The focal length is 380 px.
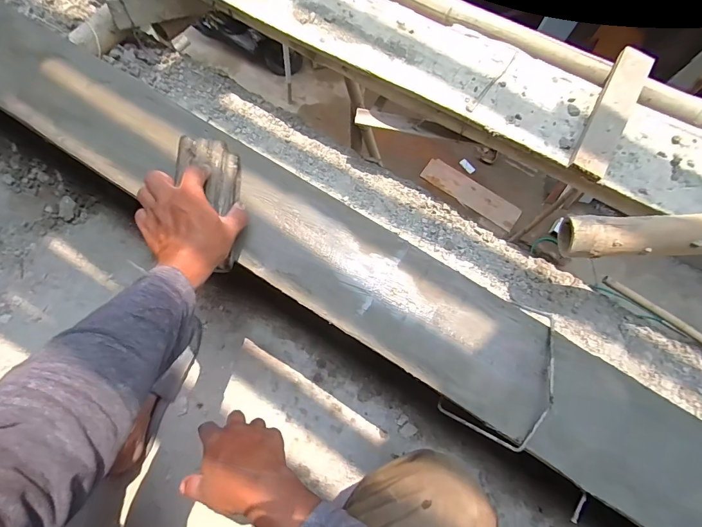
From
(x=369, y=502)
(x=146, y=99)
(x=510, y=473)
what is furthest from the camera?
(x=510, y=473)

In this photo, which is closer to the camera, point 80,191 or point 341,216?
point 341,216

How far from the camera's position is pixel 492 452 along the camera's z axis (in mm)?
634

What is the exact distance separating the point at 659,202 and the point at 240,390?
74.9 centimetres

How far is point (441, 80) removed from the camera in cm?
64.0

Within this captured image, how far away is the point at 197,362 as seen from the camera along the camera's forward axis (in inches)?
26.73

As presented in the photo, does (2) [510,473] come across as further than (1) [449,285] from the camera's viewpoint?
Yes

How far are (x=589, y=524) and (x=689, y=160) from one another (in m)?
0.59

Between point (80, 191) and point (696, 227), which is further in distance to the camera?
point (80, 191)

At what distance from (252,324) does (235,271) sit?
10.2 centimetres

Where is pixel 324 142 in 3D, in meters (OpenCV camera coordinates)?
(-0.057, -0.259, 0.806)

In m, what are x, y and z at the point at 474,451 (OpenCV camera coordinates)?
(0.210, 0.319, 0.641)

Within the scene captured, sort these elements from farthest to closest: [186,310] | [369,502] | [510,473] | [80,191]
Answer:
[80,191] → [510,473] → [369,502] → [186,310]

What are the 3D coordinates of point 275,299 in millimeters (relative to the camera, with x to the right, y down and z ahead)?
(-137, 65, 685)

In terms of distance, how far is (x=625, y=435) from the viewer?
17.33 inches

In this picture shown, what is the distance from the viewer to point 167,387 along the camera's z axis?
2.105 feet

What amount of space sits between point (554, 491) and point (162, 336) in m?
0.64

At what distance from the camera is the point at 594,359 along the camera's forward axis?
451 millimetres

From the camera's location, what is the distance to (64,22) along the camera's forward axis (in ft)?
2.71

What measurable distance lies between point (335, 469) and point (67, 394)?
0.48 meters

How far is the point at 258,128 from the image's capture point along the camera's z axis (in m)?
0.80

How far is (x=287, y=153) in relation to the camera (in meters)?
0.78

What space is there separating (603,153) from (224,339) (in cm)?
69.7
